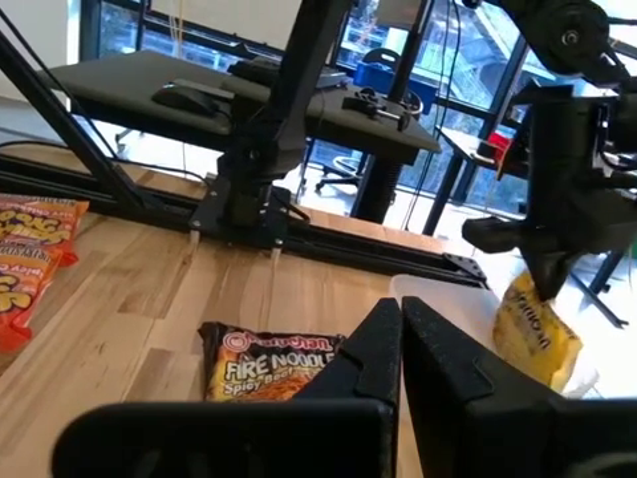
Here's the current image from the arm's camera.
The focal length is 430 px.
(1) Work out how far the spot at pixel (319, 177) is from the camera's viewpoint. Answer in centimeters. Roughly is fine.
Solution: 350 centimeters
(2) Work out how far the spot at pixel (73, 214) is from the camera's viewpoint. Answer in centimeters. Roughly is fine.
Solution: 50 centimeters
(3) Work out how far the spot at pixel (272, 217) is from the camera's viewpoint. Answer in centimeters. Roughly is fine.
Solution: 63 centimeters
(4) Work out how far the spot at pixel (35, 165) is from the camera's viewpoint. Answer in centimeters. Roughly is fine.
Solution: 60 centimeters
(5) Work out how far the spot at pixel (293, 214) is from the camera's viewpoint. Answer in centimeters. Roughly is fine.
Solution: 69 centimeters
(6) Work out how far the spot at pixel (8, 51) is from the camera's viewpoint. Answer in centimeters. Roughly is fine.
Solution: 49 centimeters
